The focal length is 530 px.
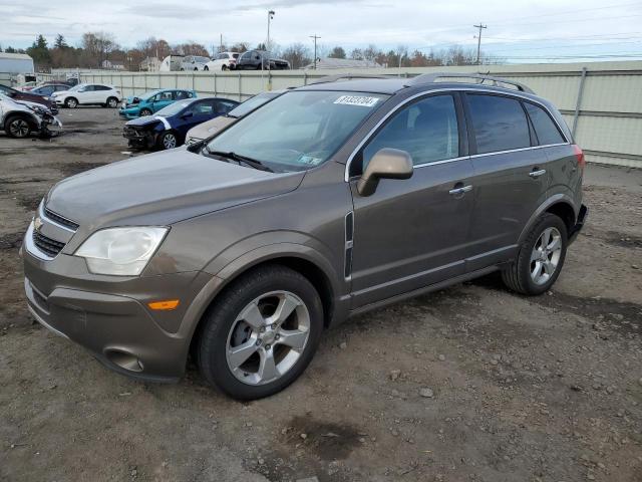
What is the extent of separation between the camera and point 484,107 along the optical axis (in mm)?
4105

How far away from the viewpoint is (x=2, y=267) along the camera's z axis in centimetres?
505

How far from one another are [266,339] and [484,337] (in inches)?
72.6

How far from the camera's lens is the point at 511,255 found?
442 centimetres

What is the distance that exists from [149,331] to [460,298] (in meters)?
2.95

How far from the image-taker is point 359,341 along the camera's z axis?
3.82 metres

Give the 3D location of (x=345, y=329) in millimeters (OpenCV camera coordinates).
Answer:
(186, 670, 3977)

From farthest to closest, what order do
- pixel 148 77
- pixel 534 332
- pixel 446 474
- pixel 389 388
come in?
pixel 148 77 > pixel 534 332 > pixel 389 388 > pixel 446 474

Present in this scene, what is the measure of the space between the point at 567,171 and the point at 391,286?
2.27m

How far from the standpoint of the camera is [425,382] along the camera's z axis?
3.34m

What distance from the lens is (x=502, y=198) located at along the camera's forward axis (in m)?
4.11

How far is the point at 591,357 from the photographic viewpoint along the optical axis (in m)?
3.75

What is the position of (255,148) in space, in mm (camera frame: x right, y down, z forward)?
(-462, -653, 3707)

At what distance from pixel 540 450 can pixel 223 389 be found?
5.59 feet

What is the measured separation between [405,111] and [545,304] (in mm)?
2308

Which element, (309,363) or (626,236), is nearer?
(309,363)

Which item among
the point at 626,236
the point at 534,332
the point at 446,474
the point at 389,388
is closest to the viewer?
the point at 446,474

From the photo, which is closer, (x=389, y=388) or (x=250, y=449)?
(x=250, y=449)

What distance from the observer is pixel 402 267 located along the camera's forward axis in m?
3.57

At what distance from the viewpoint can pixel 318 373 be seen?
3.40 meters

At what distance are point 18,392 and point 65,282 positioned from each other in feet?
3.06

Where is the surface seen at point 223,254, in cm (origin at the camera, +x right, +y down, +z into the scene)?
(-50, 7, 267)

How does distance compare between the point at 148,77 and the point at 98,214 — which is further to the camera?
the point at 148,77
